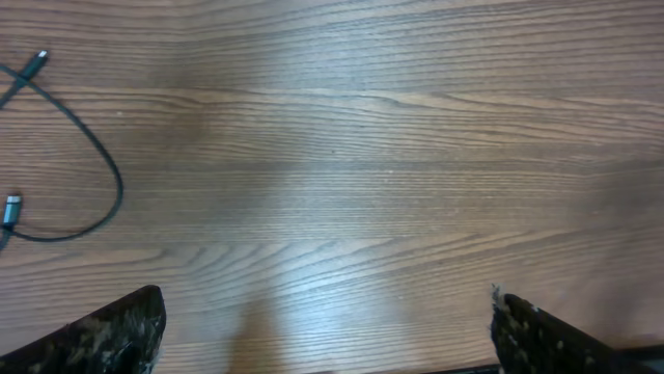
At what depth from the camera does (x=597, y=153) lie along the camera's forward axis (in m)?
0.406

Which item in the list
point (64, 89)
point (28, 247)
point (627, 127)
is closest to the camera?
point (64, 89)

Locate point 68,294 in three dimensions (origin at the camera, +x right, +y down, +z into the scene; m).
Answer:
(-0.278, 0.113, 0.352)

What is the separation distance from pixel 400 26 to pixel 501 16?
10.8 cm

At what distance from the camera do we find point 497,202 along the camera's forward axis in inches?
15.86

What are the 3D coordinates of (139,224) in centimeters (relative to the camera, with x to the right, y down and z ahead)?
(-19.8, 3.8, 34.3)

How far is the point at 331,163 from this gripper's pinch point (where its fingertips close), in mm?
269

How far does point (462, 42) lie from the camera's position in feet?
1.127

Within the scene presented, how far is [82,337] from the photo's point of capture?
0.065m

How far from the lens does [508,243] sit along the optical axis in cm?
42.2

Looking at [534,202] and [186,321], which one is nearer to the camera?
[186,321]

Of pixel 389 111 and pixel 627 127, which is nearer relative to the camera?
pixel 389 111

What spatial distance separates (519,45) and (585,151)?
0.159 metres

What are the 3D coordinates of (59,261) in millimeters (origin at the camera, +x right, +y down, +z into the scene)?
(-279, 75, 341)

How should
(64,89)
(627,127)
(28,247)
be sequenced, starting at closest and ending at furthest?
(64,89) < (28,247) < (627,127)

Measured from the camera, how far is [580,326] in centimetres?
48.3

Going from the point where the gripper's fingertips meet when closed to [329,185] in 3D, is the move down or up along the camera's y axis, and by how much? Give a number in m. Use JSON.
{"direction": "up", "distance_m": 0.036}

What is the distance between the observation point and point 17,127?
302 millimetres

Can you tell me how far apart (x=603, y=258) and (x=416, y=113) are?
0.344m

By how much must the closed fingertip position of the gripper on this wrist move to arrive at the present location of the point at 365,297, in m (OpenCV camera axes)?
(0.041, 0.100, 0.316)

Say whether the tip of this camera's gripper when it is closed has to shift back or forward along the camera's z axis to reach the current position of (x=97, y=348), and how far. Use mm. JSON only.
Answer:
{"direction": "back", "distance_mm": 26}

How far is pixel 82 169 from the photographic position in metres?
0.320

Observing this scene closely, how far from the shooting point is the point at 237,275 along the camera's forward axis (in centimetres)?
37.6

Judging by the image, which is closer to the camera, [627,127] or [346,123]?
[346,123]

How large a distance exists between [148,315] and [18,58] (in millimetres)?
333

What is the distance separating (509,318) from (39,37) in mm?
393

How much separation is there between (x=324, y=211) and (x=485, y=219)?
0.197 metres
